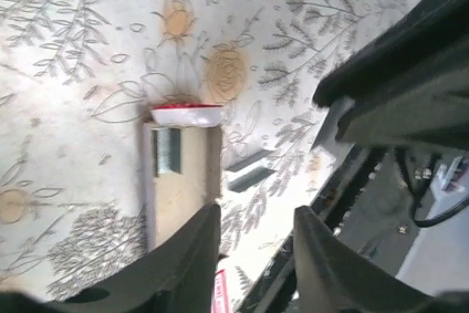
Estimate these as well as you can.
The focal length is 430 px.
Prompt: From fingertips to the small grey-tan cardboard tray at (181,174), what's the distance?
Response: Around 70 millimeters

